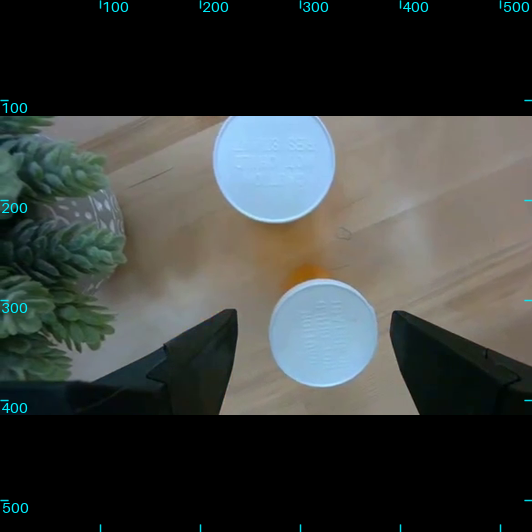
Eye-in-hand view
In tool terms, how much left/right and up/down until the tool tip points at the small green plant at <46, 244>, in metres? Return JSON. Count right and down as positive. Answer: {"right_m": -0.089, "down_m": -0.032}
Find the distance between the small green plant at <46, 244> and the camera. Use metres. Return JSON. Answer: {"result_m": 0.093}
